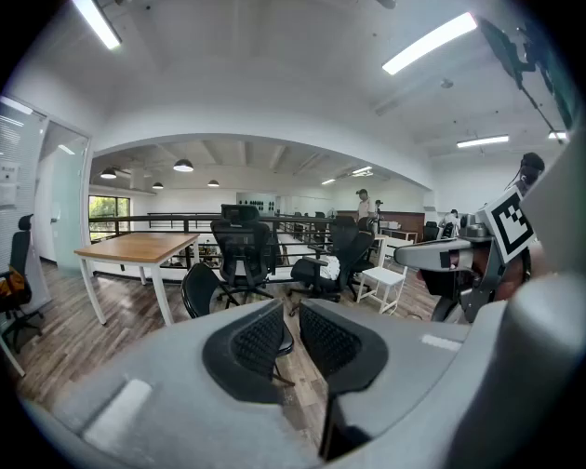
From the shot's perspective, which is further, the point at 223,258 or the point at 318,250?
the point at 318,250

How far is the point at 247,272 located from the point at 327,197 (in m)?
5.872

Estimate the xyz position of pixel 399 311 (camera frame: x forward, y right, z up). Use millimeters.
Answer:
(1387, 1326, -960)

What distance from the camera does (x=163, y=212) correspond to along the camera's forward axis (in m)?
4.893

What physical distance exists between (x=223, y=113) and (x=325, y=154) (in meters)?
1.759

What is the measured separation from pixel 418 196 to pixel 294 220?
5.000 meters

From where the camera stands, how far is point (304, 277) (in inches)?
53.37

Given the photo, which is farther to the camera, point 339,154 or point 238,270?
point 339,154

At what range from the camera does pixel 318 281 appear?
127.9cm

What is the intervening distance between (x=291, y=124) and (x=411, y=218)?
17.054ft

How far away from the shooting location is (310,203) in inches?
241.89

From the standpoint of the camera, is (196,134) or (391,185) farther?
(391,185)

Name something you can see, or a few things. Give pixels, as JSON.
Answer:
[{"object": "glass partition", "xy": [64, 209]}]

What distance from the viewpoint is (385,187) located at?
16.472 ft

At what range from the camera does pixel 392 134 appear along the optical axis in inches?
94.44

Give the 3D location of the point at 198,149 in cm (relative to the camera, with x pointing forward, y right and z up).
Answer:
(431.0, -367.8, 332.6)

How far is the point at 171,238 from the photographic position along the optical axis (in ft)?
3.960

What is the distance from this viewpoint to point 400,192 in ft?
14.937
